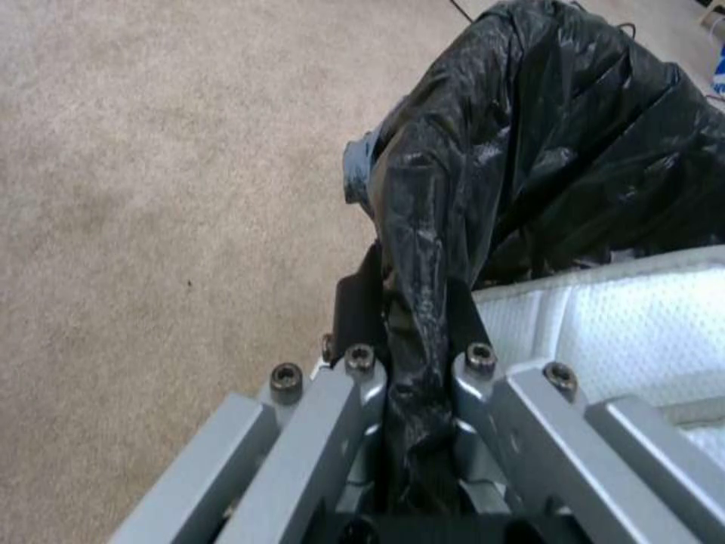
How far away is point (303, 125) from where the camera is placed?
0.70 metres

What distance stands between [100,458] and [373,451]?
0.39 metres

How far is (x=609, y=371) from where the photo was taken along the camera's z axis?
0.20 metres

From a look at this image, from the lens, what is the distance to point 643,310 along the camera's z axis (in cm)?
19.2

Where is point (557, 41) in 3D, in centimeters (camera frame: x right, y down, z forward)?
(7.7, -6.8, 14.3)

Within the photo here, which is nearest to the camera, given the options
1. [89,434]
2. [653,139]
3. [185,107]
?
[653,139]

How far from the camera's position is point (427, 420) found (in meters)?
0.09

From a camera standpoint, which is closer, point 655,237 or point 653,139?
point 653,139

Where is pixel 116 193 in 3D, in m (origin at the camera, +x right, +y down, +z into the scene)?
(-0.352, -0.085, 0.522)

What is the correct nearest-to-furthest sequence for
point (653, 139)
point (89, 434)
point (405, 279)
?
point (405, 279) < point (653, 139) < point (89, 434)

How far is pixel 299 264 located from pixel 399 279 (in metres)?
0.45

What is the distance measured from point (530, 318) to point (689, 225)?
0.274 ft

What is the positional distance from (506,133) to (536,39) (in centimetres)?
2.7

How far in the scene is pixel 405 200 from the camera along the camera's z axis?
112 mm

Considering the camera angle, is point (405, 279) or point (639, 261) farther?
point (639, 261)

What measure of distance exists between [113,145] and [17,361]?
28.2cm

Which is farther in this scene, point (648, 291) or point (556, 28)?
point (648, 291)

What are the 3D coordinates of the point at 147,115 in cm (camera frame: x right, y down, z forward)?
(-36.2, -19.7, 61.3)

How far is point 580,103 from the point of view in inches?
6.30

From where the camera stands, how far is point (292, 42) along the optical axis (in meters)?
0.84

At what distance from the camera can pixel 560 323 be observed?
20.7 cm

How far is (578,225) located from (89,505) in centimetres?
44.1

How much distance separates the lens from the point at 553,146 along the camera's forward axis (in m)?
0.17
